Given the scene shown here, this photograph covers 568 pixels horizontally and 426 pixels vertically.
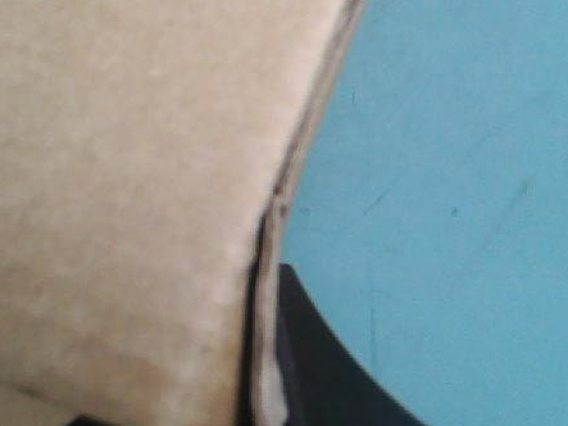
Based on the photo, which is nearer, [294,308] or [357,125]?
[294,308]

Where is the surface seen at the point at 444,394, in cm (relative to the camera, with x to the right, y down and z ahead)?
(7.3, 8.2, 31.1)

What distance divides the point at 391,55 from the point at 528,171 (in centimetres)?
8.9

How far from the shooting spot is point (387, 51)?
1.079 feet

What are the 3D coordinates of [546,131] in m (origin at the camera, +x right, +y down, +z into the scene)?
(0.133, -0.042, 0.332)

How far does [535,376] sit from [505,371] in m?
0.014

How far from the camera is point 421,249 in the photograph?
317 millimetres

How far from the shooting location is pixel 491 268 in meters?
0.320

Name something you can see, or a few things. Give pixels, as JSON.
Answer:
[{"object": "box", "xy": [85, 125]}]

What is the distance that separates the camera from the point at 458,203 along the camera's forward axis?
32.2 centimetres

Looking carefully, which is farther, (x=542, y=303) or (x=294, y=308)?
(x=542, y=303)

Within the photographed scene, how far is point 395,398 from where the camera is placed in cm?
30.7

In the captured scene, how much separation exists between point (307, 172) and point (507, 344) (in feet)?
0.402

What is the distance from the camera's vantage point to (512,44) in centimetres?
33.7

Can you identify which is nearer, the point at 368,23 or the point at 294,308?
the point at 294,308

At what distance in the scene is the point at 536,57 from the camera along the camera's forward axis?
338 mm

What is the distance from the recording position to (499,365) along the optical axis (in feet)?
1.034

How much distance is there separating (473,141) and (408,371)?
117 mm
